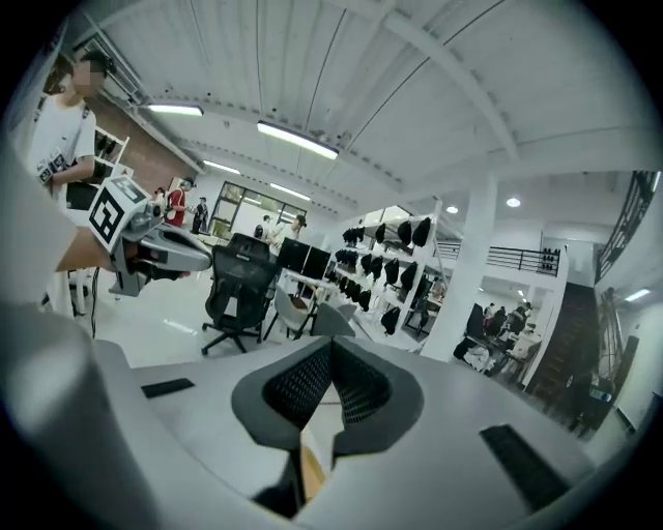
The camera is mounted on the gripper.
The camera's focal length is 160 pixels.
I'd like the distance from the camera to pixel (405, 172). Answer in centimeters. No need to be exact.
approximately 227cm
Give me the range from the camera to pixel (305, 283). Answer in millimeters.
approximately 2385mm
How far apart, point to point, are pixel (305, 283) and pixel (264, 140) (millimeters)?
approximately 2945mm
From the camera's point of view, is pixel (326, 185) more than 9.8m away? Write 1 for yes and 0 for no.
0
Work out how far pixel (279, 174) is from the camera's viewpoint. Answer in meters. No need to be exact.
approximately 3.87m
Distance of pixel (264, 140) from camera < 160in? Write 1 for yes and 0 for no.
1
